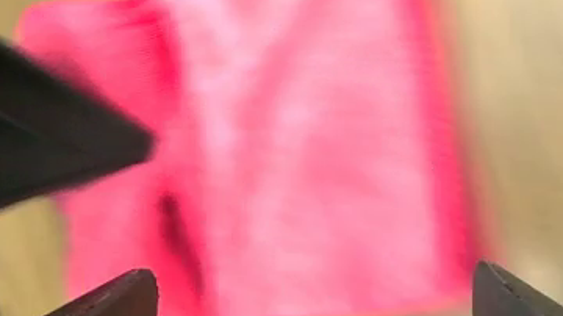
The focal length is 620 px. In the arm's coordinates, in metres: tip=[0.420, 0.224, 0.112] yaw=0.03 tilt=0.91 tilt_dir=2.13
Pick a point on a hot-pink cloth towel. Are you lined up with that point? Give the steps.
Hot-pink cloth towel: at (297, 196)
Spot straight below the gripper: (441, 232)
Gap right in the picture ≈ -0.061 m
Gap up in the picture ≈ 0.010 m
Picture right, in the arm's axes = (cos(yaw), sin(yaw)) = (cos(0.03), sin(0.03)) = (1.000, 0.030)
Picture up, in the arm's axes = (-sin(yaw), cos(yaw)) = (-0.030, 1.000)
Move = gap right × picture right + gap up × picture up = -0.061 × (1.000, 0.030) + 0.010 × (-0.030, 1.000) = (-0.061, 0.008) m
Goal = tip + move = (0.420, 0.224) + (-0.061, 0.008) = (0.359, 0.232) m
Distance to move = √((-0.061)² + 0.008²) = 0.062 m
Lined up (within 0.02 m)? 0.062 ≥ 0.02, so no
